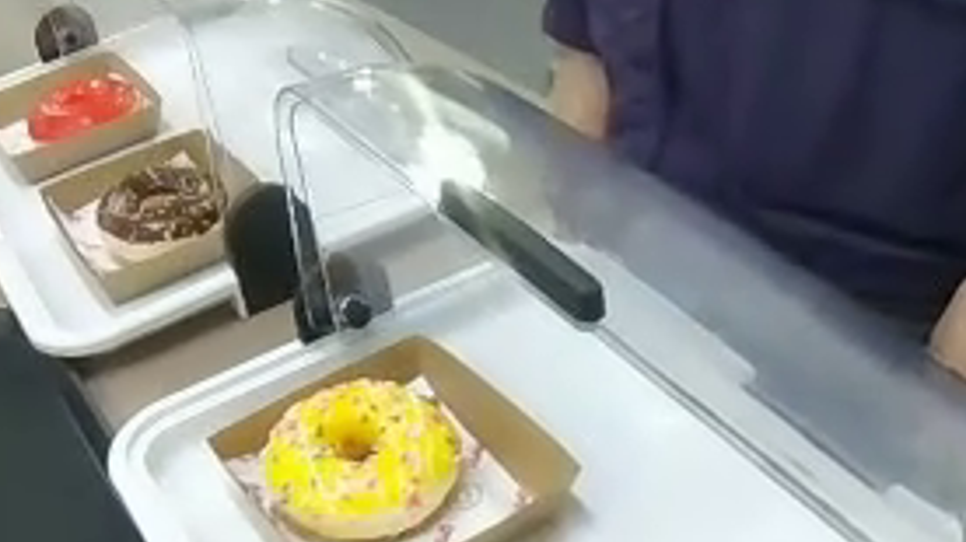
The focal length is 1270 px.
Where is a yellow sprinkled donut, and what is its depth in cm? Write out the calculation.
Position in the image: (365, 459)
Opposite edges: (264, 461), (460, 461)
Span in pixels = 460 − 264 = 196 px
Actual span ≈ 9.2 cm
Distance = focal length × actual span ÷ span in pixels = 1270 × 9.2 ÷ 196 = 59.6 cm
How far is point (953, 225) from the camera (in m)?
0.649
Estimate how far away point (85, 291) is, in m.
0.786
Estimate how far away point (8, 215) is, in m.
0.883
